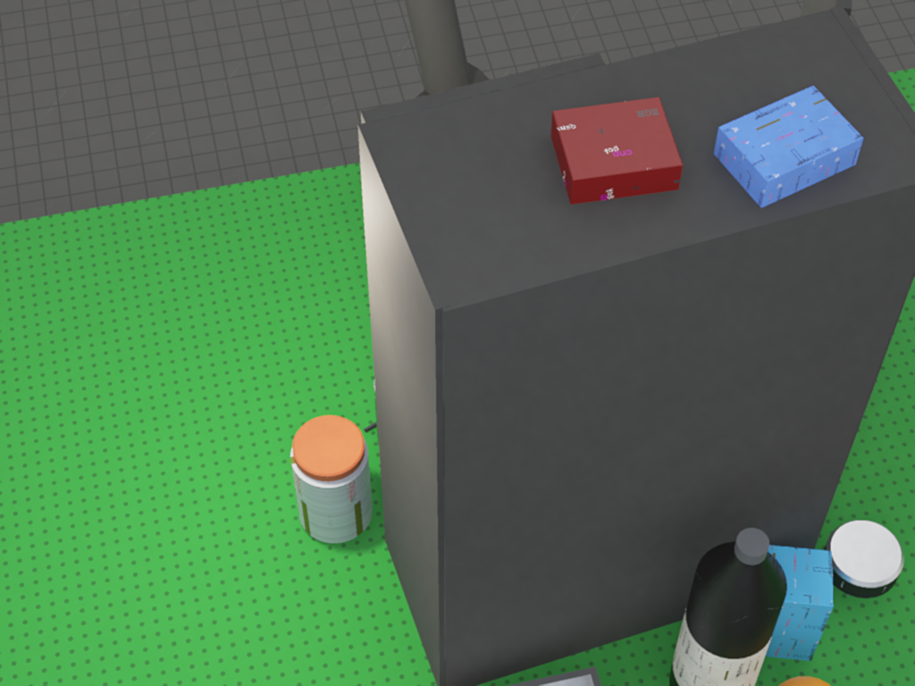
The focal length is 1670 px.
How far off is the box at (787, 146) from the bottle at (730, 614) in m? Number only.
0.50
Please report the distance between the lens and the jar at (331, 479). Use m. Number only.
1.77
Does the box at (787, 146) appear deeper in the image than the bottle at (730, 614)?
No
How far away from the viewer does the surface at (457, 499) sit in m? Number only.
1.45
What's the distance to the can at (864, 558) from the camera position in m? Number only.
1.83
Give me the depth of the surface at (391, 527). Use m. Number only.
1.79
